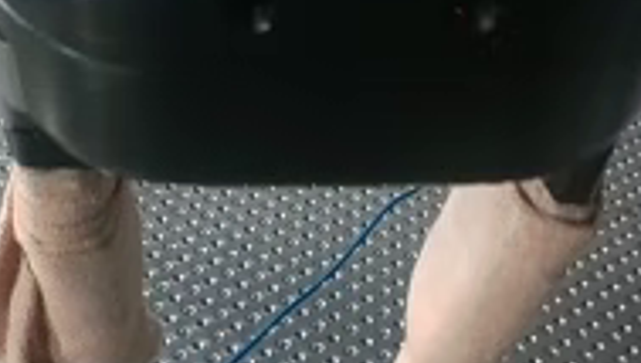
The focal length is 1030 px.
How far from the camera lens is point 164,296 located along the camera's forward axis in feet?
2.063

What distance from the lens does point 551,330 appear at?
2.122 feet

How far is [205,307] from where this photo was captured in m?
0.626

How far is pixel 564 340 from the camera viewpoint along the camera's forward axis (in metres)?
0.640

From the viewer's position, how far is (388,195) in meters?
0.751

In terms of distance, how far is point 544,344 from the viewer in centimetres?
63.6

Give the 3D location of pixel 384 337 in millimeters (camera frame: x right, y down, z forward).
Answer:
(39, 94, 622)

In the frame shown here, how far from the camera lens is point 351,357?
603 mm

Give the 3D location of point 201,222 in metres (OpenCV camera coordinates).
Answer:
(-0.081, 0.027, 0.698)

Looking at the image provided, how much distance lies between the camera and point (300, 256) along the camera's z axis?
680 millimetres

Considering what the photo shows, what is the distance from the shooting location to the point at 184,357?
0.586m

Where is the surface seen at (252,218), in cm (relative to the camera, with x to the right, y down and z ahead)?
(-4.6, 2.5, 70.7)
